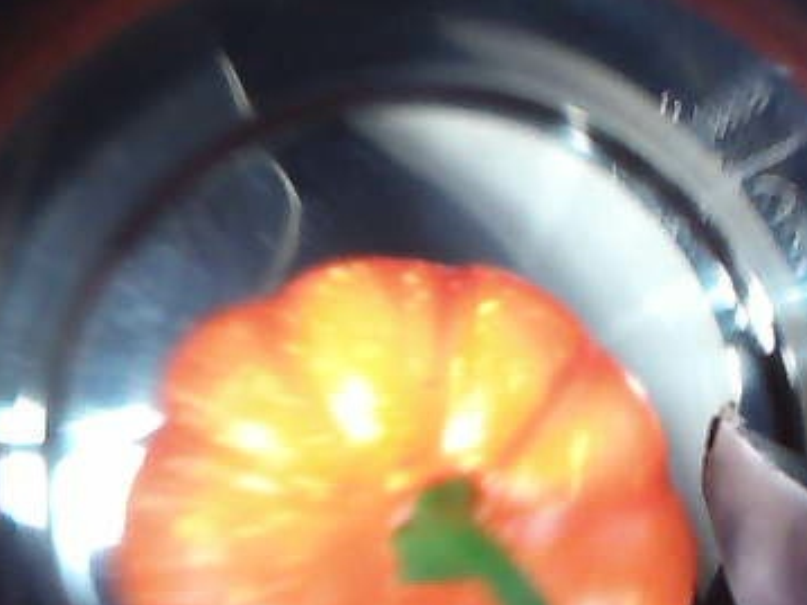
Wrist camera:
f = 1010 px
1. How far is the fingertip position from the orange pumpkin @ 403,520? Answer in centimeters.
My estimate: 2.2 cm.
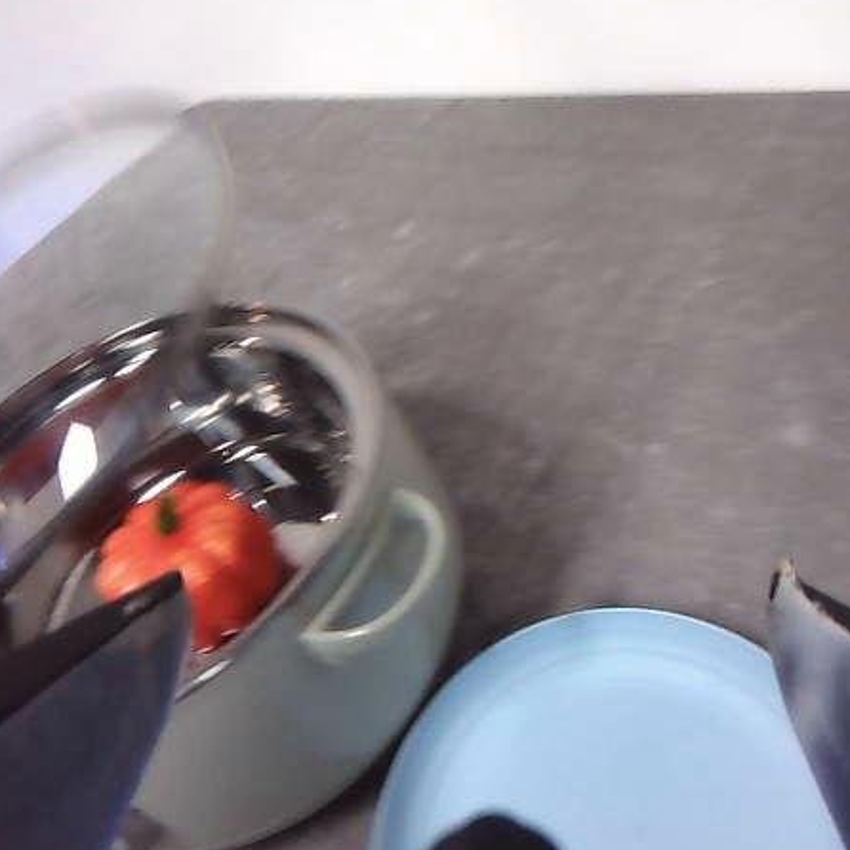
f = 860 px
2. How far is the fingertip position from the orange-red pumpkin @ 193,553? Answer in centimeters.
My estimate: 27.6 cm.
